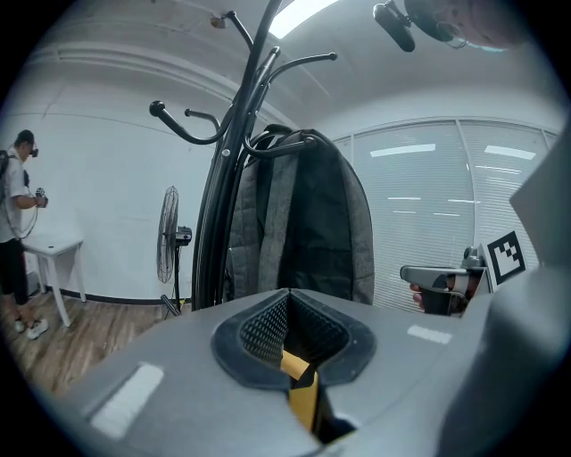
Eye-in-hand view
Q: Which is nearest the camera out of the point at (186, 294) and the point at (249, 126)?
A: point at (249, 126)
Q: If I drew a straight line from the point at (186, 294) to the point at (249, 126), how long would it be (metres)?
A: 2.01
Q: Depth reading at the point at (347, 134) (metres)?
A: 1.25
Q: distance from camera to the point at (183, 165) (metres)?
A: 1.28
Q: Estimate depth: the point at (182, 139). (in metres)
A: 1.21
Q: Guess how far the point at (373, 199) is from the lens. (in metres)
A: 1.07
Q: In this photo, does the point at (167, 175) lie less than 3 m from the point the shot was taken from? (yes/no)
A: yes
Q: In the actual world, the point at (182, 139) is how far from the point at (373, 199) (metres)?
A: 2.19
